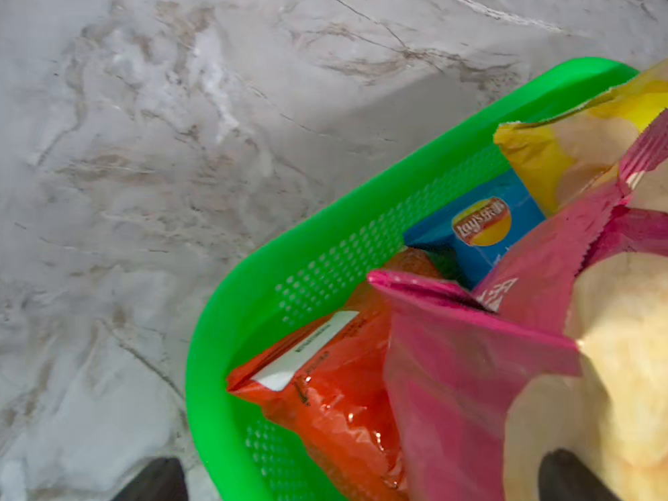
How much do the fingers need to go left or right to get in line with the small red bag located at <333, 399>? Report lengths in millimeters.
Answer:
Should be 14 mm to the left.
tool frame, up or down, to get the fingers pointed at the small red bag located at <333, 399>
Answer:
It's down in the gripper's frame.
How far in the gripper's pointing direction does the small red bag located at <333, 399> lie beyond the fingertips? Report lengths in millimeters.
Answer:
Roughly 96 mm.
